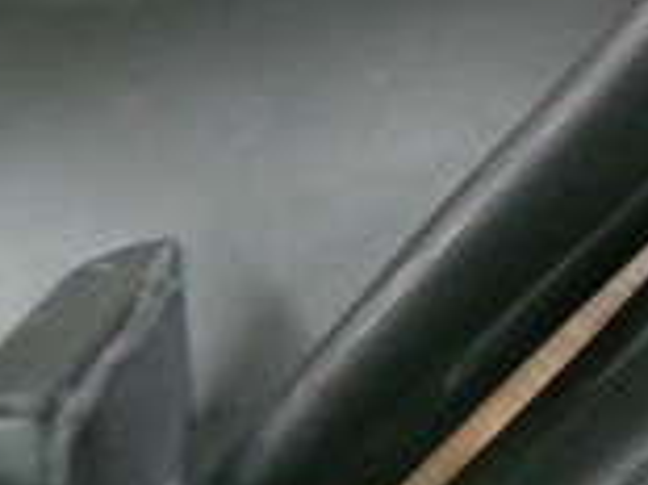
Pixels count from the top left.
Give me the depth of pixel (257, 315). 13.2 centimetres
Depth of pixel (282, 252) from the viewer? 13.9 centimetres
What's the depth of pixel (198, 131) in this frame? 14.5 centimetres
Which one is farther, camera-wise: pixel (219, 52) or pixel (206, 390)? pixel (219, 52)
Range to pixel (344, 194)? 13.9 centimetres
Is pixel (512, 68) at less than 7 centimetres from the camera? nope
